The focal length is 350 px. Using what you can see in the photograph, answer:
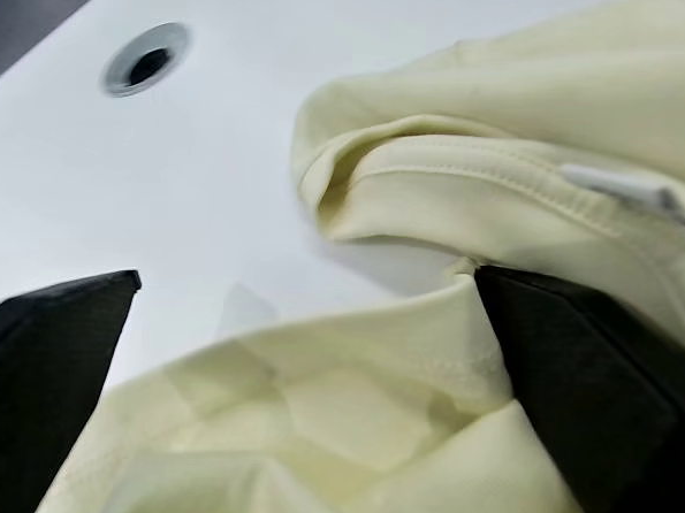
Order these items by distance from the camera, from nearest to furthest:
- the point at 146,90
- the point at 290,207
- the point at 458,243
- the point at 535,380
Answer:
1. the point at 535,380
2. the point at 458,243
3. the point at 290,207
4. the point at 146,90

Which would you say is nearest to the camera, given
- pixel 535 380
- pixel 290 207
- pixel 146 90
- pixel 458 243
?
pixel 535 380

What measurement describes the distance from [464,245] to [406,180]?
0.079 feet

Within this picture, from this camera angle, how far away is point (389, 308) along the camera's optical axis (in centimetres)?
8.6

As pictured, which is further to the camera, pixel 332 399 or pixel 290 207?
pixel 290 207

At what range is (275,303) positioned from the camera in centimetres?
12.6

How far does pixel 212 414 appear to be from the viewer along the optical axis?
9.4cm

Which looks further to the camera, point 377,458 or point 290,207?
point 290,207

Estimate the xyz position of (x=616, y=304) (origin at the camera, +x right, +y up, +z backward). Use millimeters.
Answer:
(49, -9, -63)

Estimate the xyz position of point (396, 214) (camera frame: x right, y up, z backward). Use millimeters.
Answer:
(16, 12, -103)

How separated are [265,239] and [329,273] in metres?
0.033

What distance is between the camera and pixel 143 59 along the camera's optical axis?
24.7 centimetres

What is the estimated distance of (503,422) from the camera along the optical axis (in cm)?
7.5

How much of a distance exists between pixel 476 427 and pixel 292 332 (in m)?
0.048

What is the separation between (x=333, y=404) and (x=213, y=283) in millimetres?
74

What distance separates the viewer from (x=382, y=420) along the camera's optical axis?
87 mm

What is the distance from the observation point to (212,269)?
0.464 feet

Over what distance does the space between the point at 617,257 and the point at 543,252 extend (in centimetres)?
1.3

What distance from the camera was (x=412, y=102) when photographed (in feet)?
0.346

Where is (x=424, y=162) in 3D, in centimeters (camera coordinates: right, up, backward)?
(2.2, 2.5, -9.4)

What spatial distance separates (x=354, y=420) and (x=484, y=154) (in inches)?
2.85

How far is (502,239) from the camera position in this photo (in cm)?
8.6

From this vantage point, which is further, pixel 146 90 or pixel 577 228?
pixel 146 90
